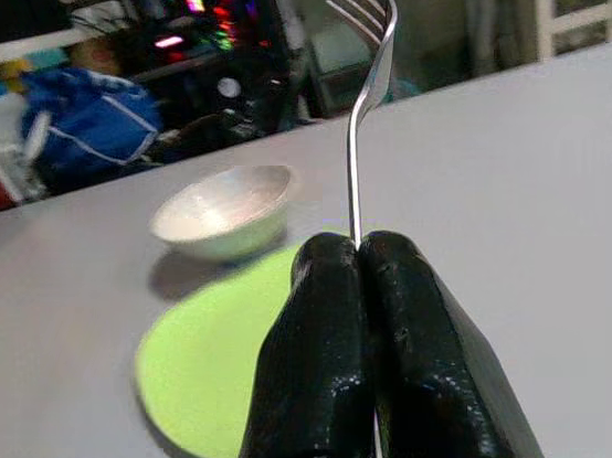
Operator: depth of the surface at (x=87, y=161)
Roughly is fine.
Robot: 94 cm, roughly.
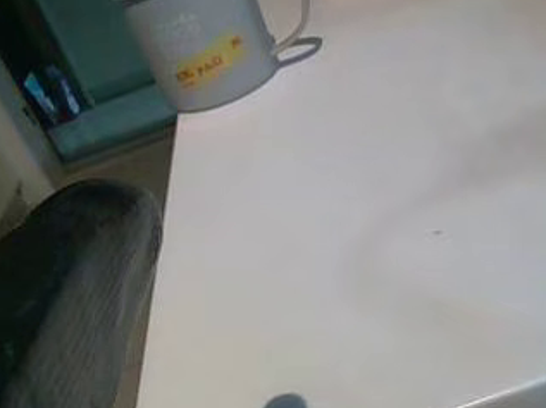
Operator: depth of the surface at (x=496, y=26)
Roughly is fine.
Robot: 36 cm, roughly.
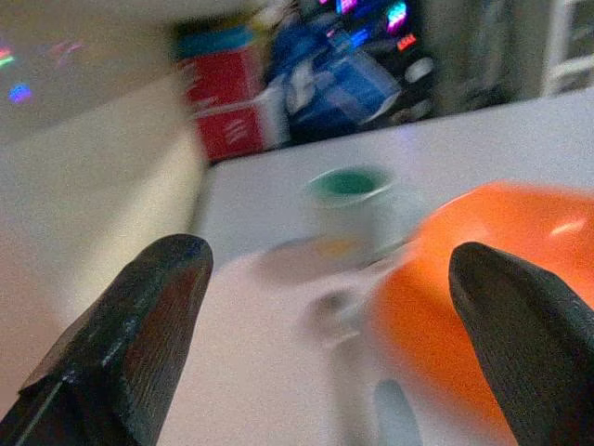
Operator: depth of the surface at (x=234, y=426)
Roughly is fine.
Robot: 24 cm, roughly.
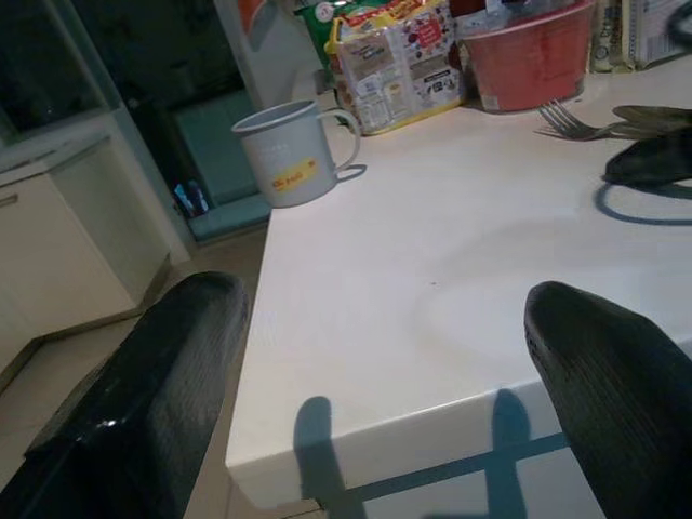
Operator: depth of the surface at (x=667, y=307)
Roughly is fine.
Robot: 17 cm, roughly.
